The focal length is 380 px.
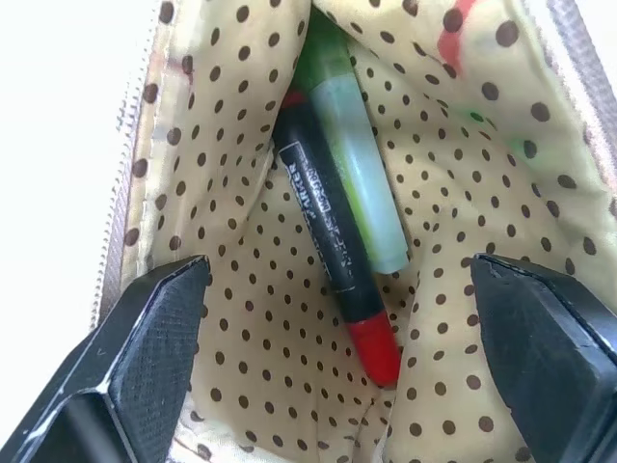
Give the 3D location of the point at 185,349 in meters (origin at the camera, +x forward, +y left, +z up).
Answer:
(0.083, 0.026, -0.026)

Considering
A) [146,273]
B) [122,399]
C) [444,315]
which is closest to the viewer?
[122,399]

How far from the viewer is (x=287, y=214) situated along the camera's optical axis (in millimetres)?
155

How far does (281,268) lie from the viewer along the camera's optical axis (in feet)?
0.496

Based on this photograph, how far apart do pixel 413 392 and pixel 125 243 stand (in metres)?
0.092

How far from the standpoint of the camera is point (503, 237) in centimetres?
10.8

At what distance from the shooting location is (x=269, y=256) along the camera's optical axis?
0.147 metres

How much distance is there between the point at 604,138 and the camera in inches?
2.52

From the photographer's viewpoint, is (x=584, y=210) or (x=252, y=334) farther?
(x=252, y=334)

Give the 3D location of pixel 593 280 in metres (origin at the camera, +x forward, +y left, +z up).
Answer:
(0.078, -0.060, -0.010)

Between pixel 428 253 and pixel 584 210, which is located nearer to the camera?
pixel 584 210

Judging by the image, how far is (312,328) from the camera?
0.519 feet

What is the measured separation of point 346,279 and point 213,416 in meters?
0.073

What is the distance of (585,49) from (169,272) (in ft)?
0.283

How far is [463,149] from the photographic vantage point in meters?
0.125

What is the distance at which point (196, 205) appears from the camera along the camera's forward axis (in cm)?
10.1

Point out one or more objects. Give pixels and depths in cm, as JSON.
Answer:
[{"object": "black marker", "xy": [332, 260], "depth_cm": 15.1}]
